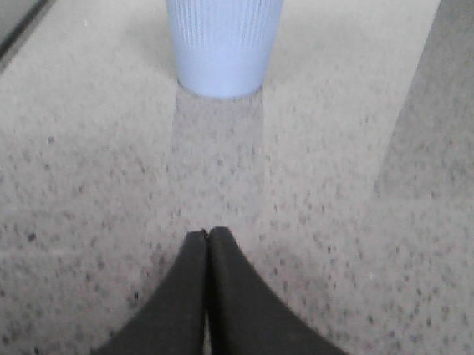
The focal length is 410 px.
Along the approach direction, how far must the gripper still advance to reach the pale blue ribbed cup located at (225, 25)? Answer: 5.1 inches
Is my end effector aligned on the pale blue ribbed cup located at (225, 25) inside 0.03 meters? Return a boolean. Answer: false
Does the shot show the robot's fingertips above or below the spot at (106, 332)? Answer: above
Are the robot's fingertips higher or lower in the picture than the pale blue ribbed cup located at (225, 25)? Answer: lower
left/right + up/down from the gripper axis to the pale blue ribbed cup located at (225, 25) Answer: right by 0.4 inches, up by 2.2 inches
